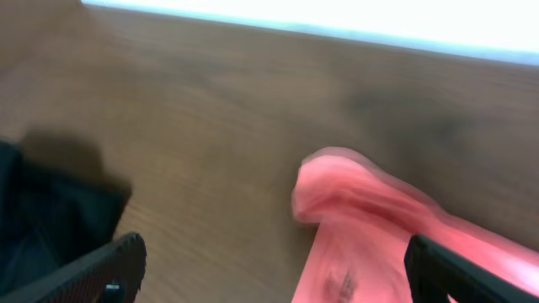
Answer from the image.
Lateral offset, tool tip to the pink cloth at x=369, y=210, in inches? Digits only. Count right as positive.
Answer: +3.1
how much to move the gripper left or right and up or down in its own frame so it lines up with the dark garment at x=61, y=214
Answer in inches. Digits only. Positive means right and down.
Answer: -7.1, +3.0
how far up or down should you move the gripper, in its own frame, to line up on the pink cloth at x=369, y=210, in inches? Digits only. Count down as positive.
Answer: +2.7
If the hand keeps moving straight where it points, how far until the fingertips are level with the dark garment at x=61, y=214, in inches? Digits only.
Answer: 4.4
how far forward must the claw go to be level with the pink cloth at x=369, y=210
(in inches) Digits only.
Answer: 4.3
